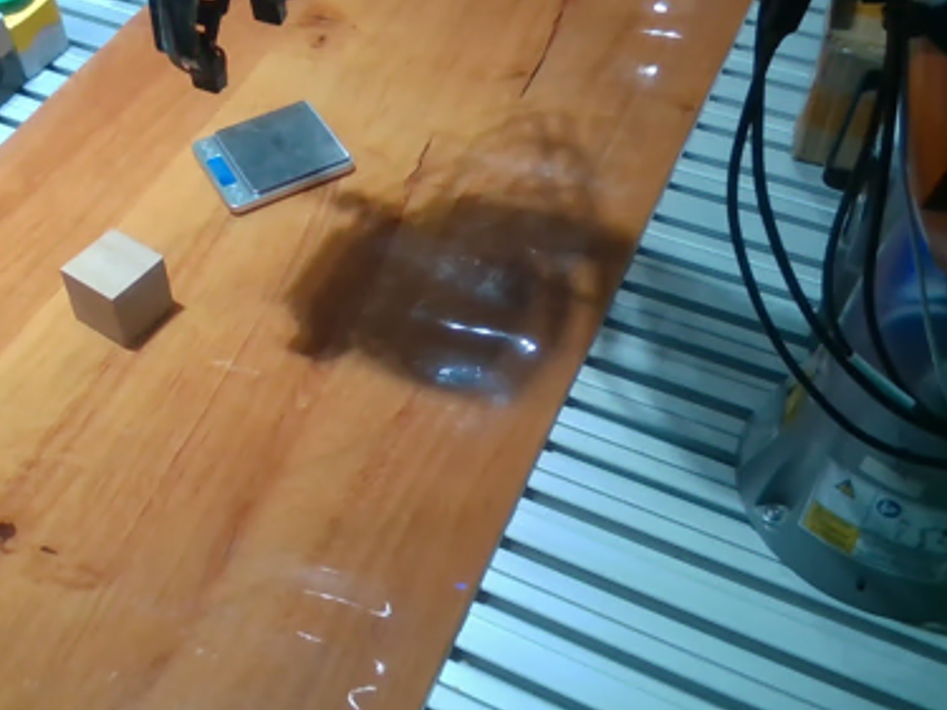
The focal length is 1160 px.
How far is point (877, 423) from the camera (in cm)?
69.0
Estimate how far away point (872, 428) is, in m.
0.69
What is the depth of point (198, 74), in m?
0.80
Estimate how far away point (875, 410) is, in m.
0.69
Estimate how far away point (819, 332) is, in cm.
72.7
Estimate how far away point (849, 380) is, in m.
0.70
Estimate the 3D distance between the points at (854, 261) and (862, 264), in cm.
0.8
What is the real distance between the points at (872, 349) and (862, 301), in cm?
3.1
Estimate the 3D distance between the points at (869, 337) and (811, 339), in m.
0.05
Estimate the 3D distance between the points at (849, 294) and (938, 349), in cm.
6.3
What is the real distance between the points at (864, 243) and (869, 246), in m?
0.006
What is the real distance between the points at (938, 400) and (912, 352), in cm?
3.0
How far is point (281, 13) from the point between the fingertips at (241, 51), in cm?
4.5
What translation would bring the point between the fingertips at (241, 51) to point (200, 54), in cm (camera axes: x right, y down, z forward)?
-1.9, 1.5, -6.2
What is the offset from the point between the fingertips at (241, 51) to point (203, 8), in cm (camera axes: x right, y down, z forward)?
-1.6, -1.4, -7.3
